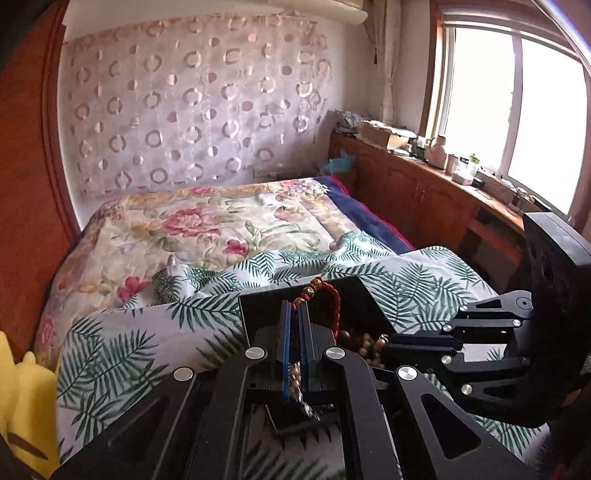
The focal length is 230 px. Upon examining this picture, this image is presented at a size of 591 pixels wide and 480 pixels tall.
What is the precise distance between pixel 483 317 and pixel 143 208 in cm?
128.1

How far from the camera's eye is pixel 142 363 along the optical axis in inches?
6.96

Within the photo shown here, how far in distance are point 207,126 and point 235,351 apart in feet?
6.050

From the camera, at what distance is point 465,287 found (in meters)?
0.315

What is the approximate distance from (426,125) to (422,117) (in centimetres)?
8.5

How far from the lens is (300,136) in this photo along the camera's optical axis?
76.71 inches

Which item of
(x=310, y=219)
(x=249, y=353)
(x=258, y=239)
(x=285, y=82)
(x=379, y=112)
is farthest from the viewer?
(x=379, y=112)

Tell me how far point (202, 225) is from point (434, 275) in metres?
0.870

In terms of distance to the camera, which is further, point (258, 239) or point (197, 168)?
point (197, 168)

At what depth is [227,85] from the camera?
1471mm

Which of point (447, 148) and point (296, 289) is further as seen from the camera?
point (447, 148)

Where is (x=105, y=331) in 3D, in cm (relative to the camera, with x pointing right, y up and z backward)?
(-23.3, -10.8, -19.4)

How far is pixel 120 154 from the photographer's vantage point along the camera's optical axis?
1.361 meters

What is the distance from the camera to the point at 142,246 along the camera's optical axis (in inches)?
29.61

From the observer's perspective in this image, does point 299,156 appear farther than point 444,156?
Yes

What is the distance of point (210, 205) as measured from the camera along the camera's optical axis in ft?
3.558

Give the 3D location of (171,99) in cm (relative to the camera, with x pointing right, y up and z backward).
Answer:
(-94.2, 109.1, -134.4)

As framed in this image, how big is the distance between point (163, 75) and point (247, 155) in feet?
3.417

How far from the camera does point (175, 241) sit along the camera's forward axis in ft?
2.637

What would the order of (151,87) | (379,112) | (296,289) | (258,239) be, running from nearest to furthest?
1. (296,289)
2. (258,239)
3. (151,87)
4. (379,112)

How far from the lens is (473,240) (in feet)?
3.451

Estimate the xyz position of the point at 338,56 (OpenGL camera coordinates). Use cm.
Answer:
(40.0, 172.0, -161.3)

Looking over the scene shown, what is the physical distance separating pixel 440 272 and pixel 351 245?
46.2 cm
